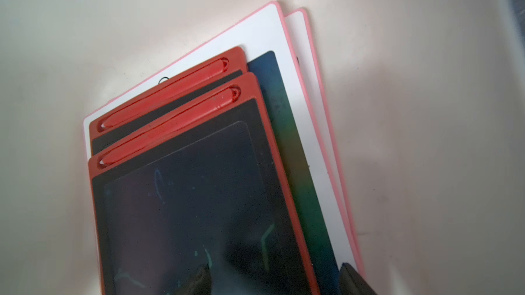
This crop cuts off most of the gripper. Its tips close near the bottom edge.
1. Camera frame question: should the TCP go up or down to point at the writing tablet located at (193, 202)?
It has to go up to point at the writing tablet located at (193, 202).
2. What forward distance along the gripper's axis separates the fingertips from the writing tablet located at (193, 202)?
About 3.7 cm, forward only.
3. Sideways distance, fingertips to the writing tablet located at (193, 202)?
5.2 cm left, roughly.
